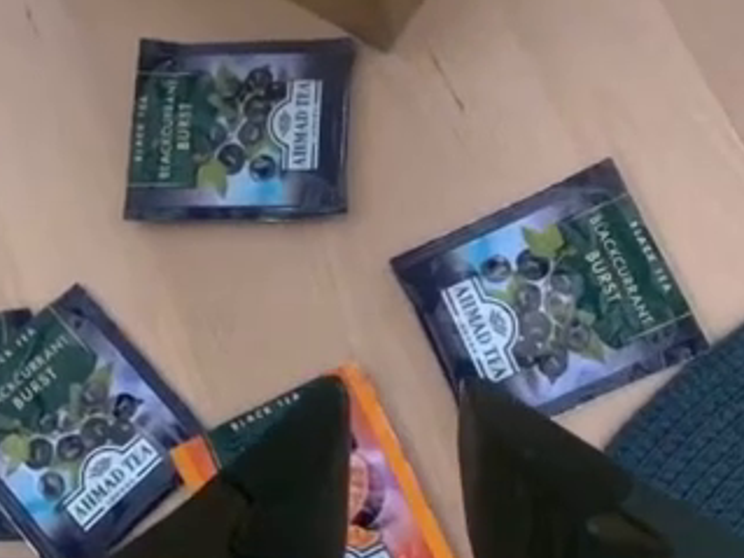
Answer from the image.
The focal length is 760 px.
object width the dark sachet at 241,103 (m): 0.074
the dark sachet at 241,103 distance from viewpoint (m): 0.258
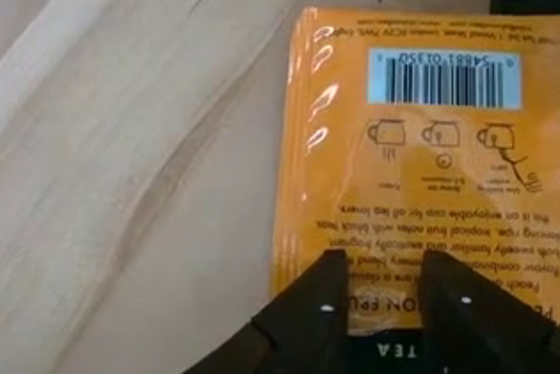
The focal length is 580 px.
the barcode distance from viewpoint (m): 0.104
